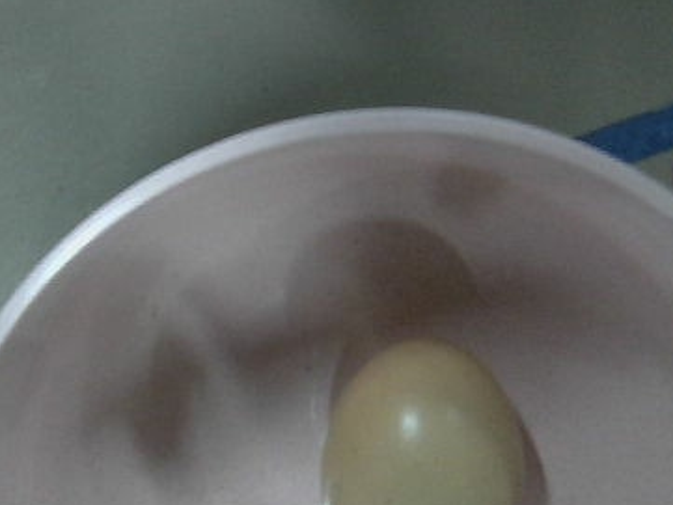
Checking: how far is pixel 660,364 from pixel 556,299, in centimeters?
2.5 cm
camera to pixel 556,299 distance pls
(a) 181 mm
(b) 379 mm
(a) 181 mm
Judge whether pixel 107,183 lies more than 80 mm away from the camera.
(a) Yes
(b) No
(a) Yes
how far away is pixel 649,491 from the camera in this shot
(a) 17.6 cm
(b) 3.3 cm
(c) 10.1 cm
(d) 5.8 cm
(a) 17.6 cm
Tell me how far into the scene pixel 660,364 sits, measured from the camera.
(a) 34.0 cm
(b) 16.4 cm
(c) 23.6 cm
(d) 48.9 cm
(b) 16.4 cm
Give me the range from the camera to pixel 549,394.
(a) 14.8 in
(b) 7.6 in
(b) 7.6 in
